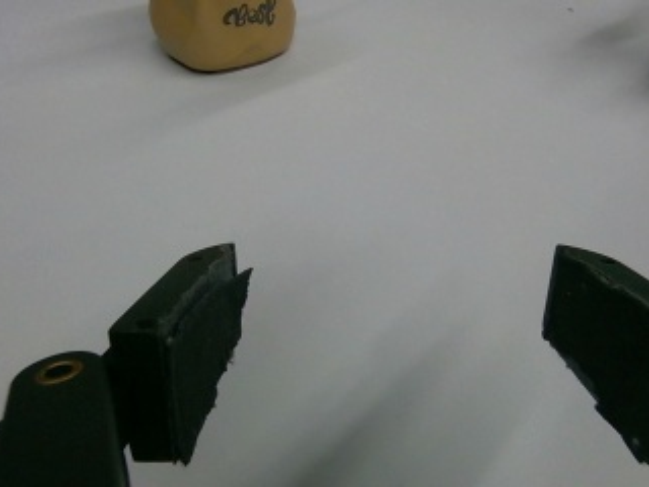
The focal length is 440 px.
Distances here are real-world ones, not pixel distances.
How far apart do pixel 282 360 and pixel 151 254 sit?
0.231ft

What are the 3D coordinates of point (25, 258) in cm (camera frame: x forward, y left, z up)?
(17.6, 11.5, -0.6)

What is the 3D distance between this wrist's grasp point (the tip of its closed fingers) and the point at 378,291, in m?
0.070

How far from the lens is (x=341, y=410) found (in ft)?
0.492

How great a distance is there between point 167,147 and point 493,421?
0.623ft

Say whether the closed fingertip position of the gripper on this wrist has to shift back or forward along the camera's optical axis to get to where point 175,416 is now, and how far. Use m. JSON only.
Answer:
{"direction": "back", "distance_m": 0.042}

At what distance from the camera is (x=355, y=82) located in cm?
27.6

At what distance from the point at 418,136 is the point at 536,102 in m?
0.101

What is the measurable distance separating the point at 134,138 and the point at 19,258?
0.078m

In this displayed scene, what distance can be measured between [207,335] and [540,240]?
18.0cm

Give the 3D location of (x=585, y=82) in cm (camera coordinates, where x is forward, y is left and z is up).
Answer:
(30.9, -19.2, 11.9)

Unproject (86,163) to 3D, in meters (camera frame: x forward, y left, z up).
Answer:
(0.210, 0.110, 0.037)

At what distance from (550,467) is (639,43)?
1.272ft

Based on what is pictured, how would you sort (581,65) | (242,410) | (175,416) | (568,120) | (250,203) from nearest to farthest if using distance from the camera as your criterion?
(175,416)
(242,410)
(250,203)
(568,120)
(581,65)

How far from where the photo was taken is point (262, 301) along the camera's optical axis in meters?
0.174

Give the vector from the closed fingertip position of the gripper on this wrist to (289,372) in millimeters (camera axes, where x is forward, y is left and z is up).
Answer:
(44, 30, -38)

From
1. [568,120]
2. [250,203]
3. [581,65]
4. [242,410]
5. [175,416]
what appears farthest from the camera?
[581,65]

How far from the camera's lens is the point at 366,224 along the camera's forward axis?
0.203m

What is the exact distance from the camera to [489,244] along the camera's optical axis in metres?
0.203

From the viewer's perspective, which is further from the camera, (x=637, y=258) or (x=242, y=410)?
(x=637, y=258)

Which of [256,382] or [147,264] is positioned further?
[147,264]

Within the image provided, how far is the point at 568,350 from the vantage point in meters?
0.086

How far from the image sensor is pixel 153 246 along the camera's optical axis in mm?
185

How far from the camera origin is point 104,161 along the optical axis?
21.2 cm

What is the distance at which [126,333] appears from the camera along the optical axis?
68mm

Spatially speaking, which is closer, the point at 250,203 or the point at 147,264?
the point at 147,264

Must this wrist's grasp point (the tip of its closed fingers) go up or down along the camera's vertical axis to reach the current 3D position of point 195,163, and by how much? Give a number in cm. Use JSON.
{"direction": "up", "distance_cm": 4.6}
